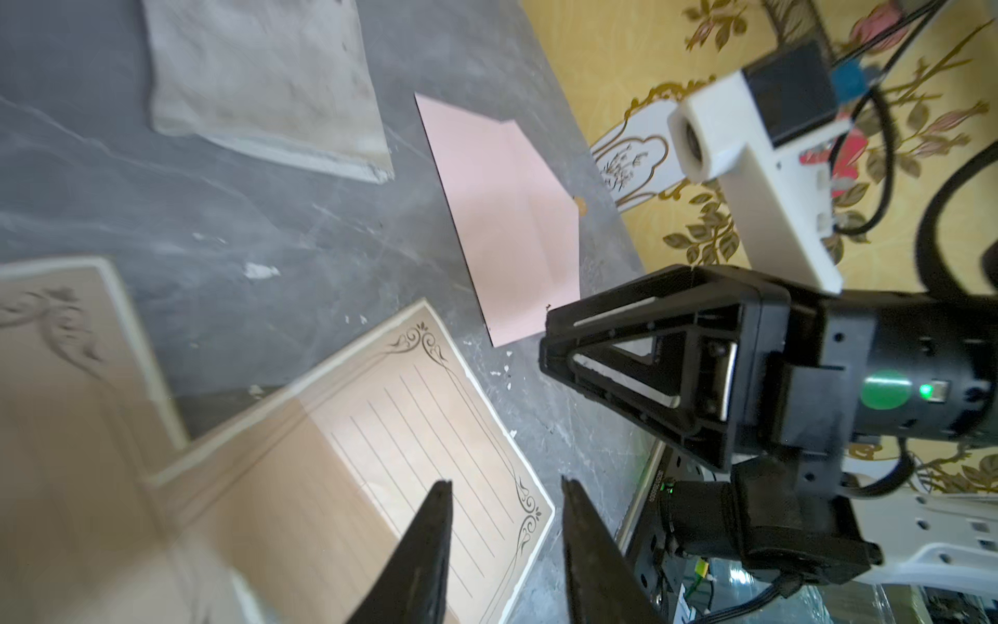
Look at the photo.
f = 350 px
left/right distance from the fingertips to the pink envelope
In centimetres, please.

1.4 right

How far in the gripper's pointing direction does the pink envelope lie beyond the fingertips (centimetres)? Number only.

29.4

